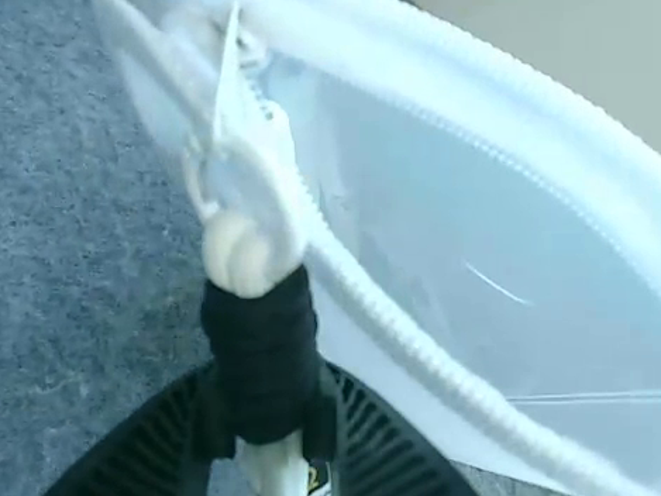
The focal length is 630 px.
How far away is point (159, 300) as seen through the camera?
0.264 metres

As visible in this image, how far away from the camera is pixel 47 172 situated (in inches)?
10.81

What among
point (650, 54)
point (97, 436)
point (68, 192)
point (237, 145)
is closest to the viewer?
point (237, 145)

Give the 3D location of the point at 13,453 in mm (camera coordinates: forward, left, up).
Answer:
(206, 105, -68)

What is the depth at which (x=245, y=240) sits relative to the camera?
0.316 feet

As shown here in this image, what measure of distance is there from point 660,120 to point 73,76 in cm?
37.9

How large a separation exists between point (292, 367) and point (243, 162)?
3.6 cm

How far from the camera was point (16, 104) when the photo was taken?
28.7 centimetres

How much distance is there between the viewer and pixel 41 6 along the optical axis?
0.331 metres

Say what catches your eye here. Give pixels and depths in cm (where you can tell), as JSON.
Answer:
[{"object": "white knot", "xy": [238, 255], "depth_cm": 9.6}, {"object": "black-wrapped pull cord", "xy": [261, 340]}]

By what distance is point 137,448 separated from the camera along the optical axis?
0.097 m

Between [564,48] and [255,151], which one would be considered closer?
[255,151]

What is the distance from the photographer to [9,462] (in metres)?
0.204

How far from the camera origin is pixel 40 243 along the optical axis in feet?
0.832

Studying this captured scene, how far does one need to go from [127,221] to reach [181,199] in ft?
0.102

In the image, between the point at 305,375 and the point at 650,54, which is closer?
the point at 305,375

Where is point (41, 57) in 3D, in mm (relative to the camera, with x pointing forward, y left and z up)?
(311, 143, 94)
